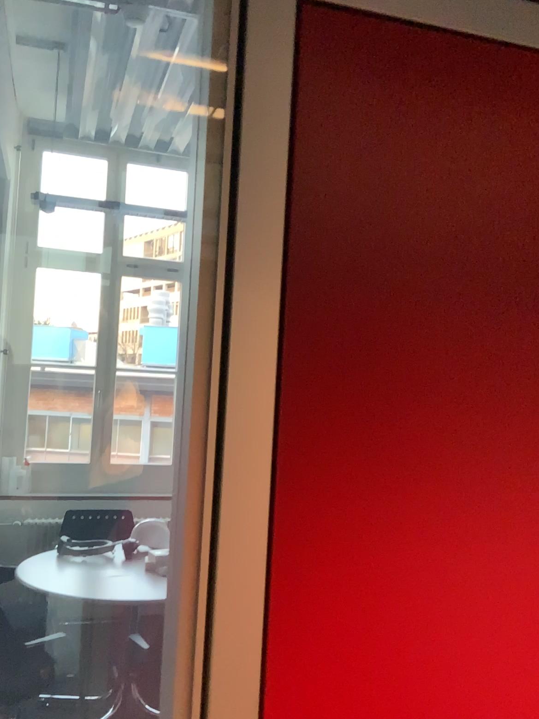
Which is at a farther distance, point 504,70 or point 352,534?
point 504,70

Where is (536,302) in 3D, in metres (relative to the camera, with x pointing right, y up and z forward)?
(0.29, 0.06, 0.80)

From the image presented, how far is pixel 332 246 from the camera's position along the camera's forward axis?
731 mm

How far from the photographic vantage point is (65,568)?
3.72m

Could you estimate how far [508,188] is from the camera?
79cm

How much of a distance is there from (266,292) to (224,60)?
23cm

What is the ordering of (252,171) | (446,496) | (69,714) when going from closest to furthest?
(252,171)
(446,496)
(69,714)

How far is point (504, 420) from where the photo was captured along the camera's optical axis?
2.57 ft

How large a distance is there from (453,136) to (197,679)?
60cm

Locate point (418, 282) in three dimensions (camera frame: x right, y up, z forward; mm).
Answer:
(154, 80, 757)

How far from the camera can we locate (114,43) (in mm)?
3787

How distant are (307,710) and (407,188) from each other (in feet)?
1.74

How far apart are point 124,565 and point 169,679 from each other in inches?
132

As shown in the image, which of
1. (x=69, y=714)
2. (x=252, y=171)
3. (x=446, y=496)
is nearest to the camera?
(x=252, y=171)

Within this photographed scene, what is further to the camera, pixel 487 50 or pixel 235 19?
pixel 487 50

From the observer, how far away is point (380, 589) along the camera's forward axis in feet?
2.42

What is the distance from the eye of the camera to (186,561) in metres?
0.70

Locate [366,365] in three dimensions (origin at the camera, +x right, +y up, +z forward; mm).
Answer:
(98, -5, 738)

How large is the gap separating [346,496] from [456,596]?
167 mm

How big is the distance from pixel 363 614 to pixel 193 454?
0.24m

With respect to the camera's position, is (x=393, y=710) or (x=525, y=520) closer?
(x=393, y=710)

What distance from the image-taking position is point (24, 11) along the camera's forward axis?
11.4 ft

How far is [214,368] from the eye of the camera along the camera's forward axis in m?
0.69
